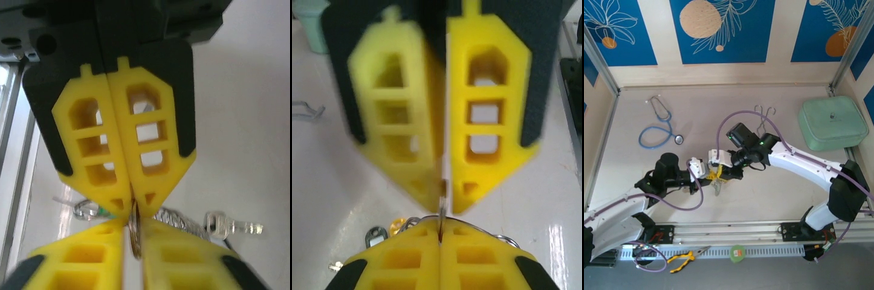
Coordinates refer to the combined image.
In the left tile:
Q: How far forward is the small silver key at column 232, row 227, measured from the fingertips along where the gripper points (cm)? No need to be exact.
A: 10 cm
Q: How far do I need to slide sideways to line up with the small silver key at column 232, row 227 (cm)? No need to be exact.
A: Right: 10 cm
